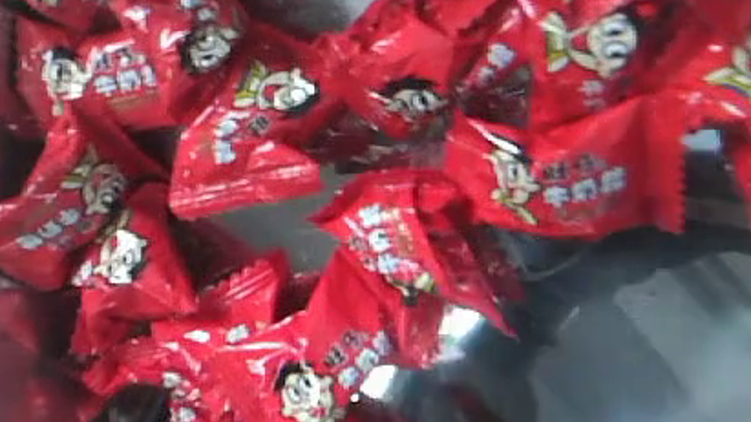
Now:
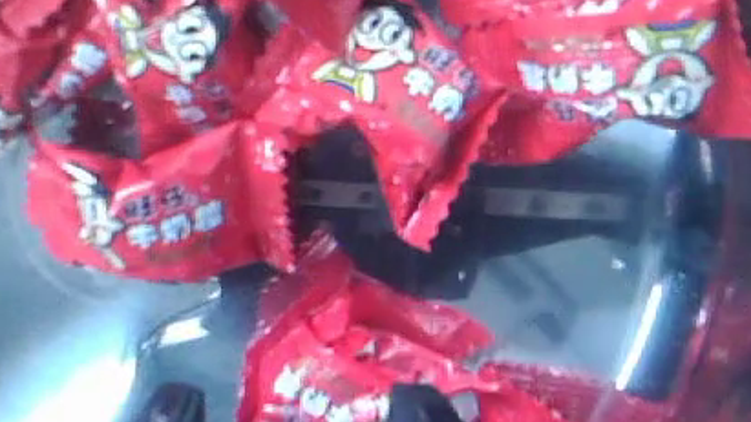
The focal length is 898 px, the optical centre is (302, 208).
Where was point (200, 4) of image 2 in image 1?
[622, 10]
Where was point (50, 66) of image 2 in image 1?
[471, 61]
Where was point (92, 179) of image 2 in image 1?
[513, 148]
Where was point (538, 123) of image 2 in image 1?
out of view
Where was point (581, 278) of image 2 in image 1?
out of view
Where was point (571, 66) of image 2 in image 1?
out of view
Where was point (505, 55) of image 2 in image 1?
out of view
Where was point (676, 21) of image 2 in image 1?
out of view
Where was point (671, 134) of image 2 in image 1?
out of view
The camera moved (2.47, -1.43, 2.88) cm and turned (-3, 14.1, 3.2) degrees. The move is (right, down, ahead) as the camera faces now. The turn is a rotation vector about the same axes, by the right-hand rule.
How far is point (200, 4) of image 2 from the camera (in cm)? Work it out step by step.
Same point in image 1: (622, 10)
Lens distortion: small
Without the rotation = (622, 10) rotated by (3, -14.1, -3.2) degrees = (379, -39)
Parallax in x = 379 - 200 = 179 px
Pixels from centre = 379 - 302 = 77 px
Depth = (focal length · move right - pixels from centre · move ahead) / parallax = (898 · 2.47 - 77 · 2.88) / 179 = (2218.06 - 221.76) / 179 = 1996.3 / 179 = 11.2 cm
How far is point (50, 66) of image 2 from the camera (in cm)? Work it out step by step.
Same point in image 1: (471, 61)
Lens distortion: small
Without the rotation = (471, 61) rotated by (3, -14.1, -3.2) degrees = (239, 12)
Parallax in x = 239 - 50 = 189 px
Pixels from centre = 239 - 302 = -63 px
Depth = (focal length · move right - pixels from centre · move ahead) / parallax = (898 · 2.47 - (-63) · 2.88) / 189 = (2218.06 - (-181.44)) / 189 = 2399.5 / 189 = 12.7 cm
